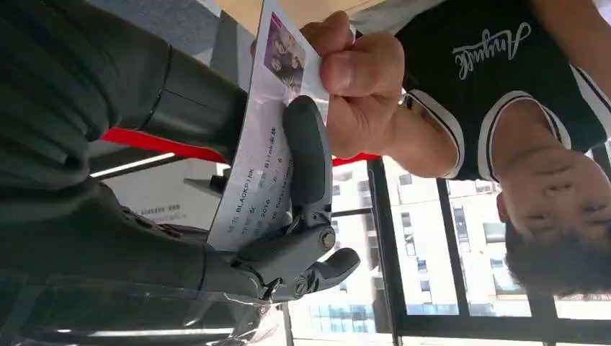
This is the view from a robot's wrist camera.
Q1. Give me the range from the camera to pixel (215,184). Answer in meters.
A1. 1.20 m.

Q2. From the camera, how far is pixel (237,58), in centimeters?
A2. 131 cm.

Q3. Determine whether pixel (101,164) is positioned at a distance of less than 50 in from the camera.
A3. No.

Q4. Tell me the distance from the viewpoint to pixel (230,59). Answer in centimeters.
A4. 134 cm.

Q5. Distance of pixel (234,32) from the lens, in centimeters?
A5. 133 cm.

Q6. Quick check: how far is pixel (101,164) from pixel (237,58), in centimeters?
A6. 254 cm.

